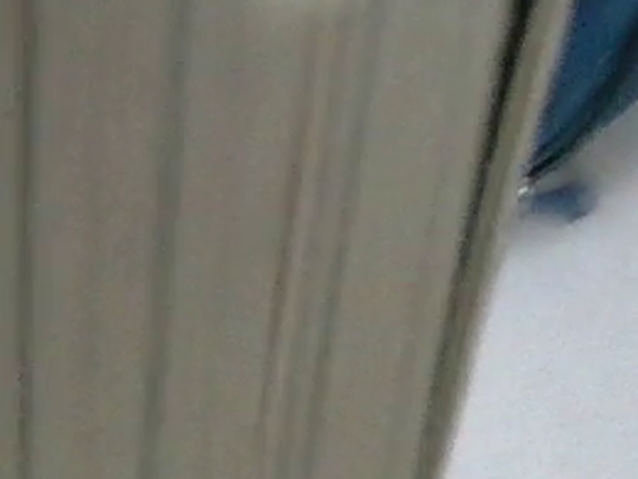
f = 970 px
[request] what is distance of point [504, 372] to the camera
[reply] about 41.8 centimetres
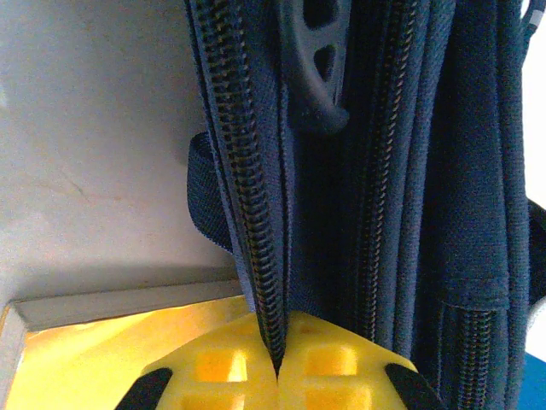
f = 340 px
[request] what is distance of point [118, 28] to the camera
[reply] about 10.2 centimetres
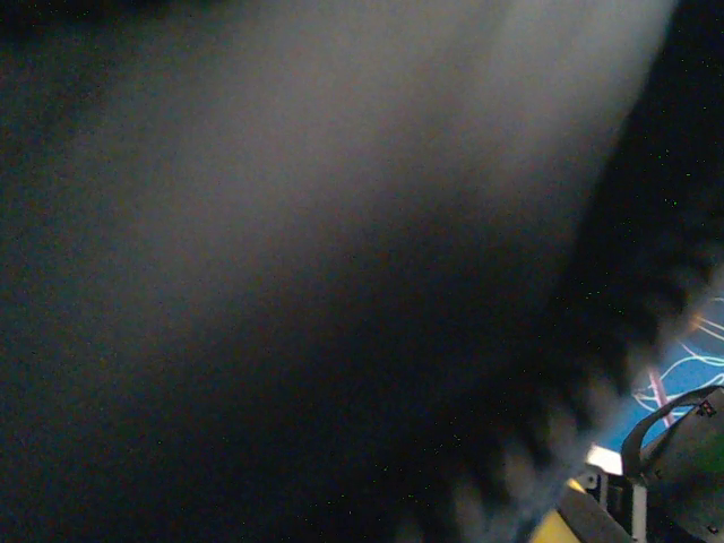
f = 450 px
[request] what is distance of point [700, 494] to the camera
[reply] about 21.7 centimetres
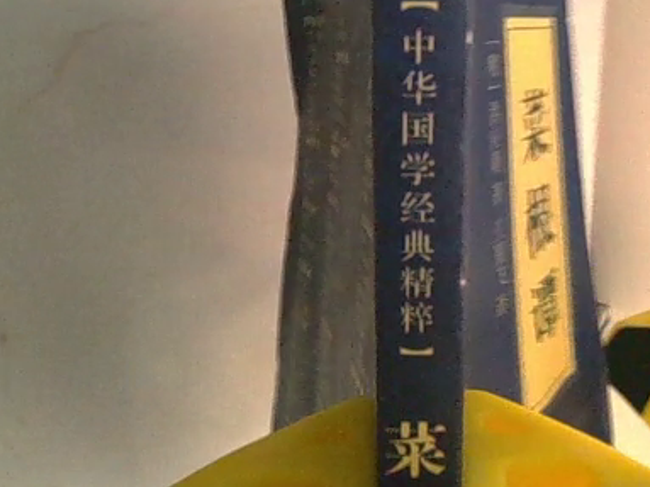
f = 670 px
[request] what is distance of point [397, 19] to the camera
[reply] about 5.8 centimetres
